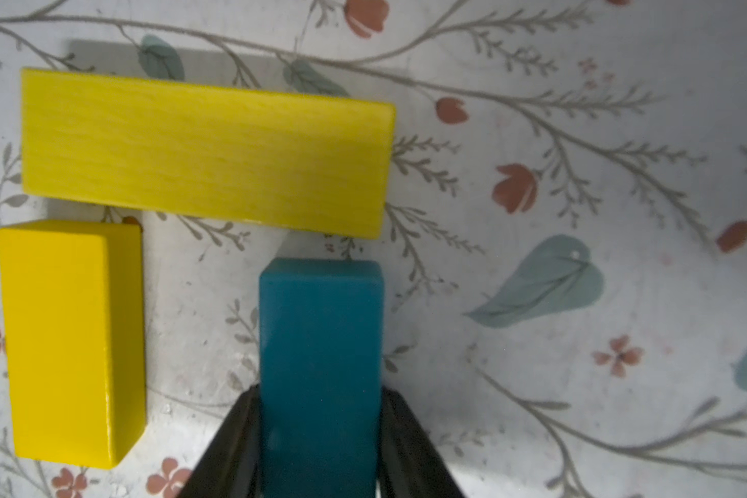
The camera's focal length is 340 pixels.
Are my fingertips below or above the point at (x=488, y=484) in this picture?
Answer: above
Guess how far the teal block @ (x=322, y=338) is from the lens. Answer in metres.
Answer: approx. 0.080 m
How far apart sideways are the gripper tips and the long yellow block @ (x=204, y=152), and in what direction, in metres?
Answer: 0.029 m to the left
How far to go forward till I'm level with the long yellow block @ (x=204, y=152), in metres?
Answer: approx. 0.014 m
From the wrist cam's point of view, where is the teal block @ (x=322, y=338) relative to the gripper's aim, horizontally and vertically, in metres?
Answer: 0.001 m to the left / 0.028 m up
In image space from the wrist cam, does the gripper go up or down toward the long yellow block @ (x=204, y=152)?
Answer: up
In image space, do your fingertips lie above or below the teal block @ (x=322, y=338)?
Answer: below
